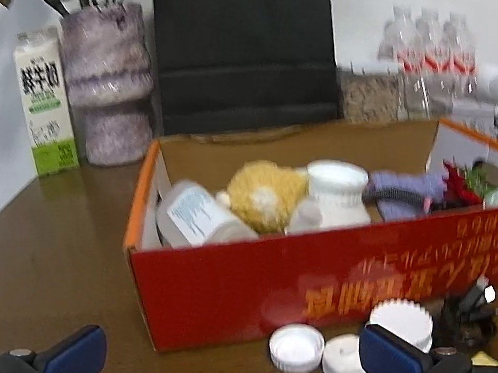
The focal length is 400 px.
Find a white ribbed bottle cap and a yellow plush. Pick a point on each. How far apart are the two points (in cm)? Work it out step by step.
White ribbed bottle cap: at (296, 345), depth ≈ 21.0 cm
Yellow plush: at (264, 192), depth ≈ 29.8 cm
Offset in the image plane ≈ 9.2 cm
Depth offset = 29.8 - 21.0 = 8.8 cm
Distance = √(offset in the image plane² + depth offset²) = √(9.2² + 8.8²) = 12.7 cm
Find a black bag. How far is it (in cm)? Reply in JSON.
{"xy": [243, 31], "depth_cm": 51.2}
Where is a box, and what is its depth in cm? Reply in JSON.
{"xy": [226, 292], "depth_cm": 20.6}
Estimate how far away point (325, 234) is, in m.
0.195
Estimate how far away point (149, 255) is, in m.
0.190
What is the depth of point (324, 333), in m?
0.226
